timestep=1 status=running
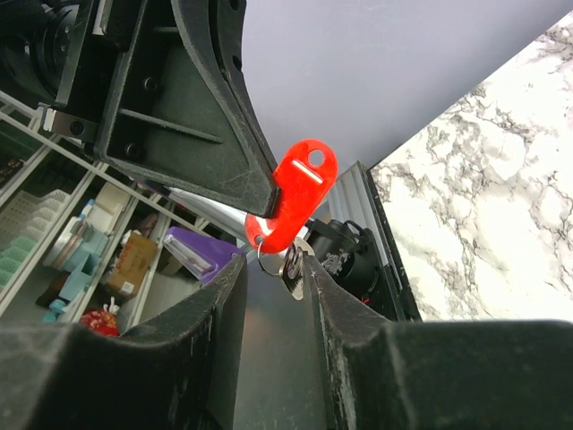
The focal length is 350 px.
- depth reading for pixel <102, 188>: 2.51 m
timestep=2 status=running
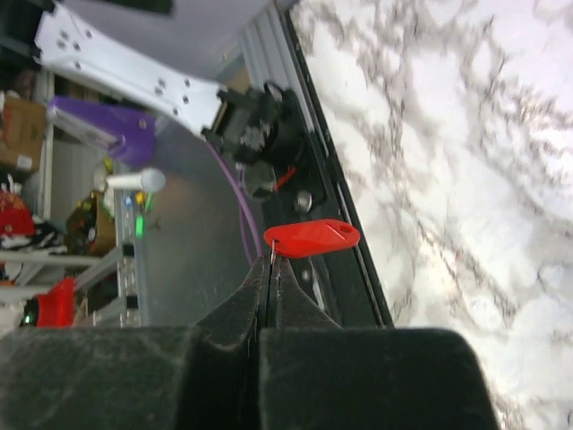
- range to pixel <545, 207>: 0.32 m
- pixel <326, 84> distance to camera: 0.51 m
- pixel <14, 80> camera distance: 2.19 m
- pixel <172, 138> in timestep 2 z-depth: 0.75 m
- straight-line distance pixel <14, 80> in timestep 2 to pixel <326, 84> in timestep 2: 2.54 m
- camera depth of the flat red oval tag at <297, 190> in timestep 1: 0.13 m
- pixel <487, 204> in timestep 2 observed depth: 0.35 m
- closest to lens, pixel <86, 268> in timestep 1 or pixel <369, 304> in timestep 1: pixel <369, 304> in timestep 1
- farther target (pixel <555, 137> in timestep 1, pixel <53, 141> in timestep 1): pixel <53, 141> in timestep 1
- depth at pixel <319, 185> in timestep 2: 0.48 m
